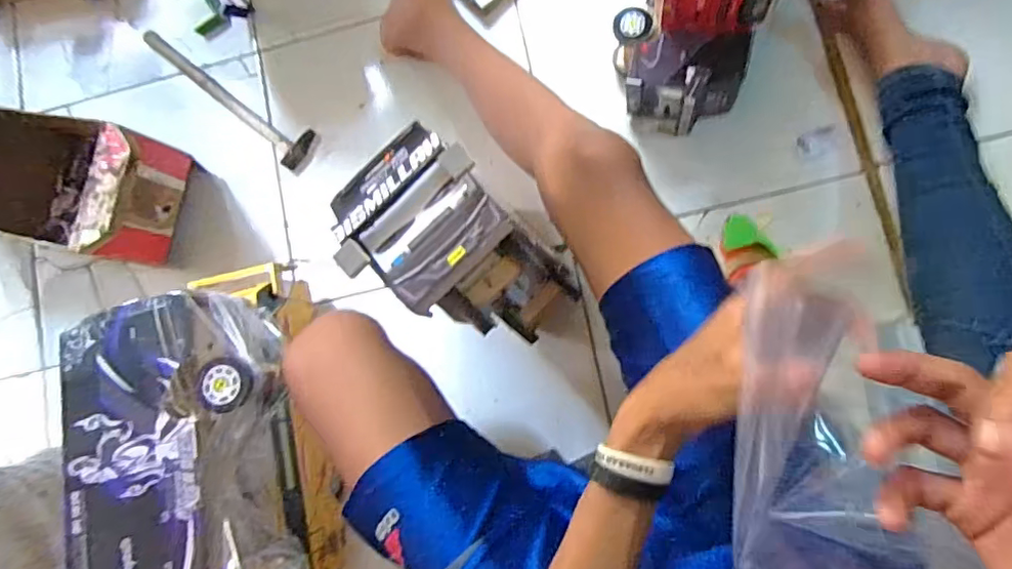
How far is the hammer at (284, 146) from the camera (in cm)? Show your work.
Edge pixels: (143, 40), (315, 148)
Actual span across the view ~ 30.6 cm
Span in pixels = sqrt((315 - 143)**2 + (148 - 40)**2) = 203 px
Focal length ~ 580 px
Depth = focal length * actual span / span in pixels = 580 * 30.6 / 203 = 87.4 cm
